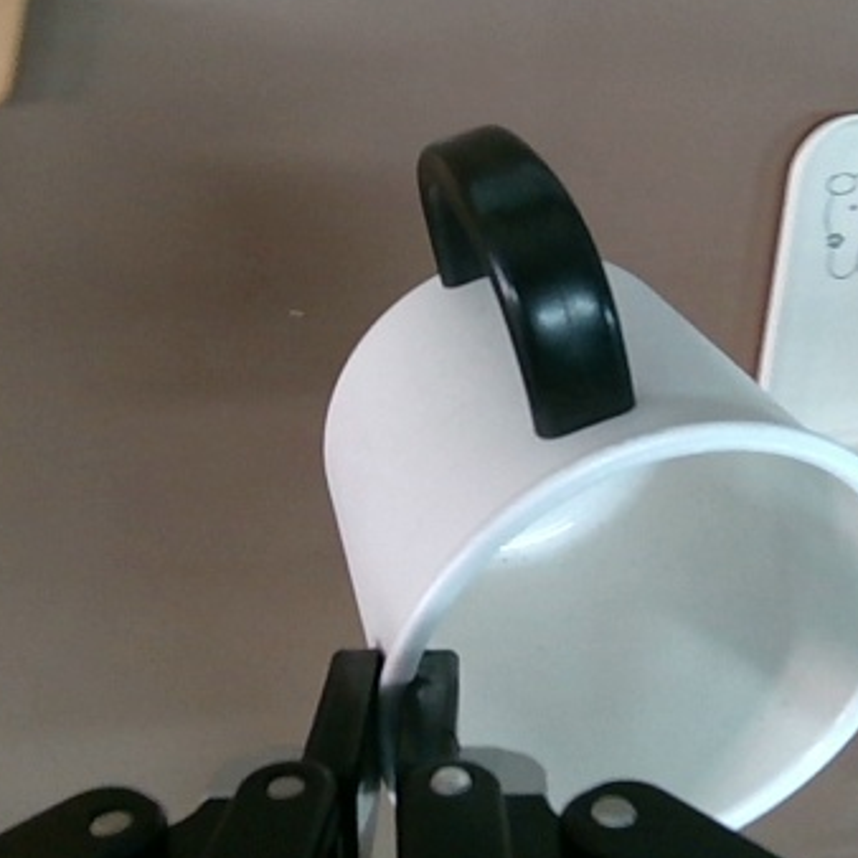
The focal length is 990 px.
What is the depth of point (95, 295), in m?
0.463
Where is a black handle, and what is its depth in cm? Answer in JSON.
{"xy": [503, 222], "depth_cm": 14.4}
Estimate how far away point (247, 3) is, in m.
0.428
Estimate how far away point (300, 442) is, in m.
0.522
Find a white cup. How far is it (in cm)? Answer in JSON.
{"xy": [671, 590], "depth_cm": 21.8}
